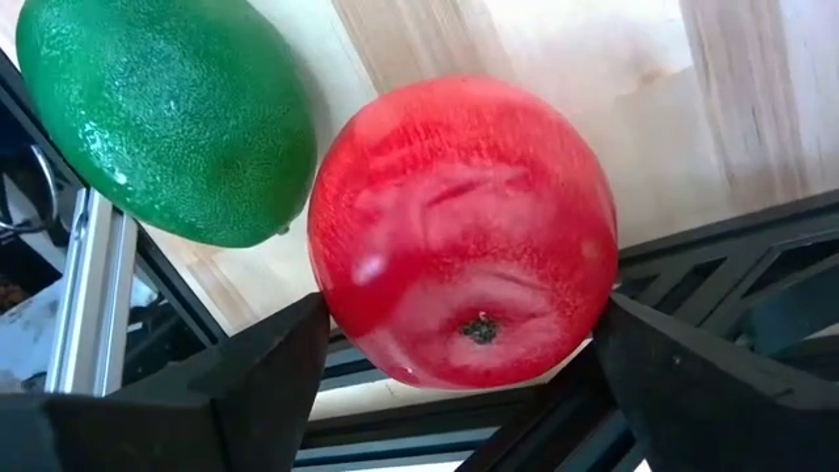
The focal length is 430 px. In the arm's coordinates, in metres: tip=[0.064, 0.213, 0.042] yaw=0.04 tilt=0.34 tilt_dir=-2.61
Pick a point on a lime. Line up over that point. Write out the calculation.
Lime: pixel (165, 118)
Going straight down, the gripper lands at: (464, 311)
Gap right in the image: about -0.072 m
Gap up in the image: about 0.046 m
Image right, in the arm's axes = (cos(yaw), sin(yaw)) = (cos(0.04), sin(0.04)) = (0.999, 0.040)
Image up, in the arm's axes = (-sin(yaw), cos(yaw)) = (-0.040, 0.999)
Move = gap right * image right + gap up * image up = -0.072 * (0.999, 0.040) + 0.046 * (-0.040, 0.999) = (-0.074, 0.043) m
Goal = tip + move = (0.064, 0.213) + (-0.074, 0.043) = (-0.010, 0.256) m
Length of the move = sqrt((-0.074)^2 + 0.043^2) = 0.086 m
Lined up before the move (within 0.02 m)? 0.086 >= 0.02, so no
